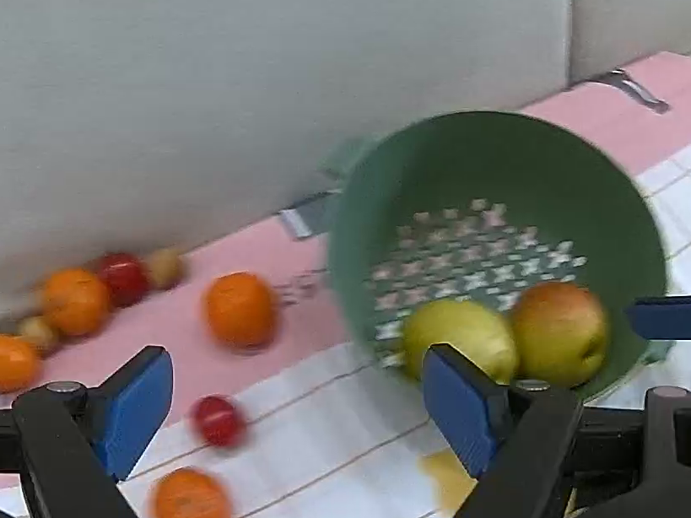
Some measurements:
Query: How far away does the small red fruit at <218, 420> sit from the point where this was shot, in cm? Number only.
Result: 33.2
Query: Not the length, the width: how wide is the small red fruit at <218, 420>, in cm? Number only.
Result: 3.4
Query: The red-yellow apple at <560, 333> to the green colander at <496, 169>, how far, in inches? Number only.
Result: 5.5
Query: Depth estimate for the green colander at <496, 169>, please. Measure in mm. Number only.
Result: 409
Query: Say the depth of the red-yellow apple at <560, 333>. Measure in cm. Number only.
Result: 30.3
